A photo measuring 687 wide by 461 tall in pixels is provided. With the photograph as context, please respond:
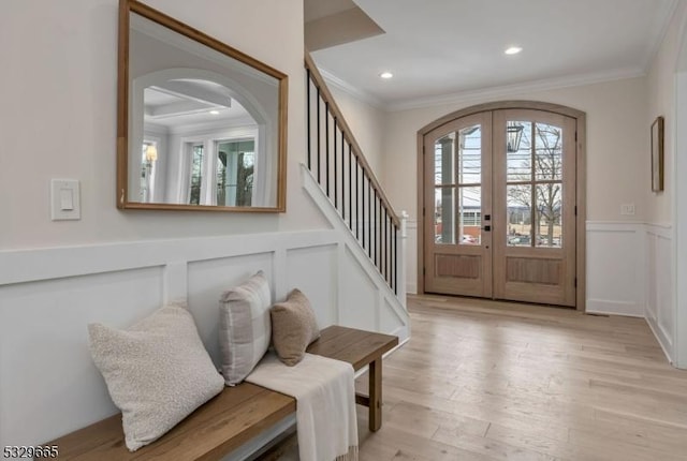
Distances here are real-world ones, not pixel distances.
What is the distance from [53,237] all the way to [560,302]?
198 inches

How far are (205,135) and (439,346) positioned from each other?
258 cm

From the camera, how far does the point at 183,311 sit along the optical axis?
60.8 inches

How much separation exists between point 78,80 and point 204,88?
0.52 meters

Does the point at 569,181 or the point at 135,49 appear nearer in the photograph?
the point at 135,49

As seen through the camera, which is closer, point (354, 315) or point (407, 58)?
point (354, 315)

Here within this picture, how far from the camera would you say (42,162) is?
1.25 m

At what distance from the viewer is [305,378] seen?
5.56 ft

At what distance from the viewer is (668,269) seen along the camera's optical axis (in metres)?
3.26

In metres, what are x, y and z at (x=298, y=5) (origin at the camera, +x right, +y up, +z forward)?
(-0.25, 1.24, 2.32)

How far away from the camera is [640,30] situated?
3.48 meters

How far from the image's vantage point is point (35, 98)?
4.04ft

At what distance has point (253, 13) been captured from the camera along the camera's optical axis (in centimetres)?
201

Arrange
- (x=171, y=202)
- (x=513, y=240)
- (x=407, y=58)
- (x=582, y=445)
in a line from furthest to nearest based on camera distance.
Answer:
(x=513, y=240)
(x=407, y=58)
(x=582, y=445)
(x=171, y=202)

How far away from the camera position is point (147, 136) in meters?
1.54

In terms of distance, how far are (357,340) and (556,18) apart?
9.56ft

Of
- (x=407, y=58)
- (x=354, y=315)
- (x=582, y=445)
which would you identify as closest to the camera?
(x=582, y=445)

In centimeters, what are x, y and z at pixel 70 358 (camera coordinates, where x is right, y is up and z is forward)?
(-85, -40, 130)

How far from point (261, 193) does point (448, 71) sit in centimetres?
322

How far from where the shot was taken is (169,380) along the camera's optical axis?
51.1 inches

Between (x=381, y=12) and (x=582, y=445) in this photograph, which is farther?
(x=381, y=12)

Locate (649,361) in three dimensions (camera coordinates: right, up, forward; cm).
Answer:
(230, -98, 314)

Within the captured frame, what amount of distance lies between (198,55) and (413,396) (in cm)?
219
